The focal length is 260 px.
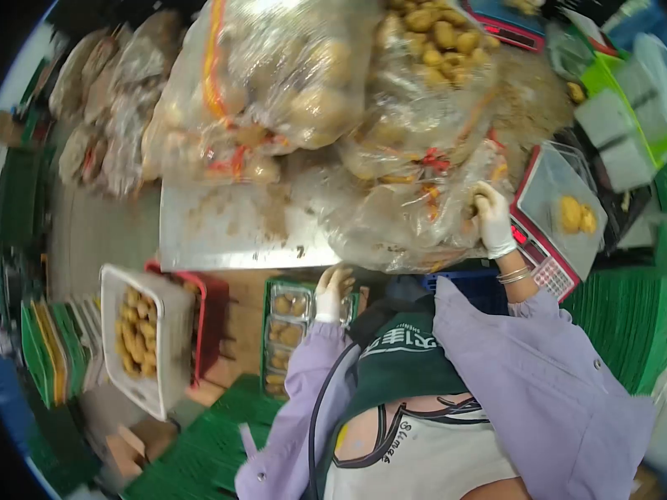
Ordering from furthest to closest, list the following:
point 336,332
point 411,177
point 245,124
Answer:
1. point 411,177
2. point 336,332
3. point 245,124

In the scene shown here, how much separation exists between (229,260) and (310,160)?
0.315 metres

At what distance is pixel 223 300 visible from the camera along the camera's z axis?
1271 mm

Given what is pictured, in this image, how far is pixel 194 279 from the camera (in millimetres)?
1044

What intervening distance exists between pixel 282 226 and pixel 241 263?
5.45 inches

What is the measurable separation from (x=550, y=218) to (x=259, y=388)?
131.7 cm

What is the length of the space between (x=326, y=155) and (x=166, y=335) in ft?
2.790

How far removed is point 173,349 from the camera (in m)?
0.870

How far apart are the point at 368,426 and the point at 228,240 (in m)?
0.535

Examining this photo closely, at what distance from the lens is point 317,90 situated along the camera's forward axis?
26.7cm

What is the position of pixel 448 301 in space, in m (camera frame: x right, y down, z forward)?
(0.185, 0.084, 0.378)

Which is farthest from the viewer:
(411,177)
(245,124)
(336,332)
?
(411,177)

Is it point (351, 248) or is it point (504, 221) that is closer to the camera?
point (504, 221)

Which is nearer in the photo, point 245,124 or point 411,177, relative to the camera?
point 245,124

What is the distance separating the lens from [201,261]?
61.7 centimetres

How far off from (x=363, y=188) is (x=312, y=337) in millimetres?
330

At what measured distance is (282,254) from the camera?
583 mm

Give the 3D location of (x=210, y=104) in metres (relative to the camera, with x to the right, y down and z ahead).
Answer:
(-0.161, -0.184, 0.261)

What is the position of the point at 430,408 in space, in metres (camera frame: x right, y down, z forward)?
(0.091, 0.155, 0.202)

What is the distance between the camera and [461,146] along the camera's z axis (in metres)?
0.437

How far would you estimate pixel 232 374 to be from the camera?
138.0 centimetres

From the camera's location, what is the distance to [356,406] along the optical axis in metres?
0.241
